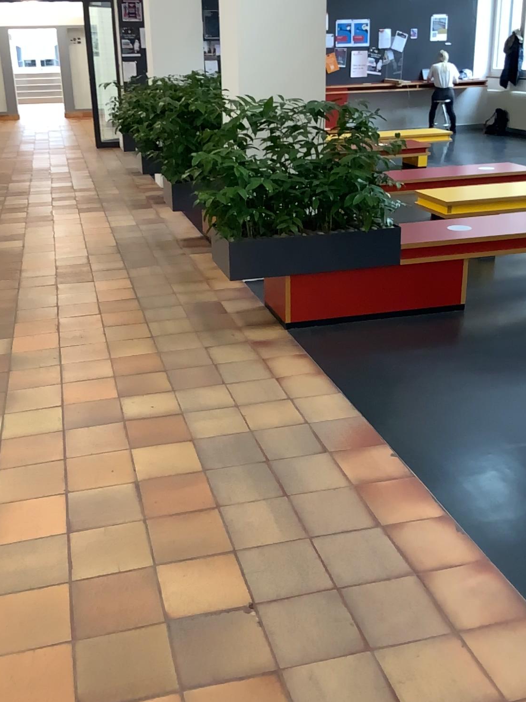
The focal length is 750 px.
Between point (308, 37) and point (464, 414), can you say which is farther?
point (308, 37)

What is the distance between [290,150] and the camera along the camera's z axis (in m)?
4.09

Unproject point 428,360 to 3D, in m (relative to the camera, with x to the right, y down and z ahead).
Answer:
(0.83, 0.05, 3.83)

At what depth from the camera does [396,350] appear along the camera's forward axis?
3.96 metres

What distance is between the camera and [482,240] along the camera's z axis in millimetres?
4469

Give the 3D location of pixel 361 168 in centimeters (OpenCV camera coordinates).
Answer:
(54, -99, 408)

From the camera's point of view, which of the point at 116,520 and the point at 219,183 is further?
the point at 219,183

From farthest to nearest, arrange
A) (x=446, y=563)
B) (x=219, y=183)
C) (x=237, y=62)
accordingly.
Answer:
(x=237, y=62), (x=219, y=183), (x=446, y=563)

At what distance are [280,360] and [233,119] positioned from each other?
143 cm

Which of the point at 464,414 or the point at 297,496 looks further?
the point at 464,414

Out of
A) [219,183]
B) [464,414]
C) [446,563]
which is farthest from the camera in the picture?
[219,183]

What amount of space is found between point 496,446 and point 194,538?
4.19 feet

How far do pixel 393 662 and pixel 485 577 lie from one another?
0.46 meters

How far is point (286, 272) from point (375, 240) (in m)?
0.56

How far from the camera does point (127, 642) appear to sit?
2062 mm

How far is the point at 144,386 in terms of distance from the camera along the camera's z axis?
3593mm

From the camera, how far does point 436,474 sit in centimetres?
284

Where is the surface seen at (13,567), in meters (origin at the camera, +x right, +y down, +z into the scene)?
(-0.77, 0.66, 2.35)

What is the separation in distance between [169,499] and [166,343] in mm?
1506

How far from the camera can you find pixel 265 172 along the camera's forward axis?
13.2 ft

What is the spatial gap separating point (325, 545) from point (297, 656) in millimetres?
479

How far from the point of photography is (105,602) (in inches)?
86.7

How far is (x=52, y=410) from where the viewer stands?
3.36m
